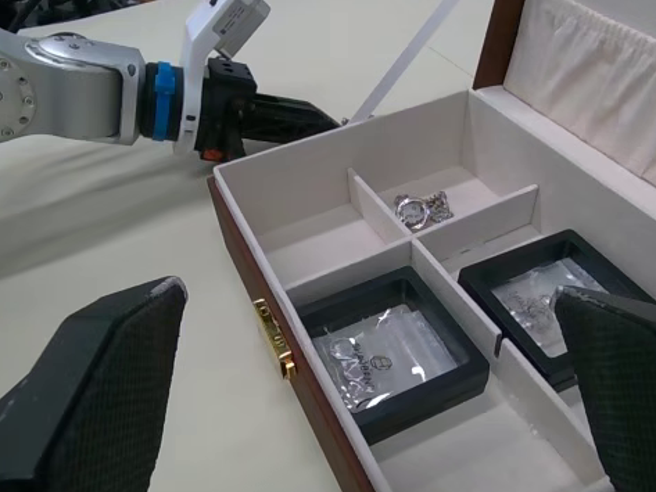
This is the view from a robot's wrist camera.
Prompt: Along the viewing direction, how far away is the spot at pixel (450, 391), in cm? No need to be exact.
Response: 22 cm

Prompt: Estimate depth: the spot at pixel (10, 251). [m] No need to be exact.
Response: 0.34 m

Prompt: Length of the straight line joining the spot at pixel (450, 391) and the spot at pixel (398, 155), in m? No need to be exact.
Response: 0.15 m

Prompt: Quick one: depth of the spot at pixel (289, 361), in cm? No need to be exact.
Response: 21 cm

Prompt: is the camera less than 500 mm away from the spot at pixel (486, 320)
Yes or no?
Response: Yes

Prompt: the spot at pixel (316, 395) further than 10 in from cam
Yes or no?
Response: No

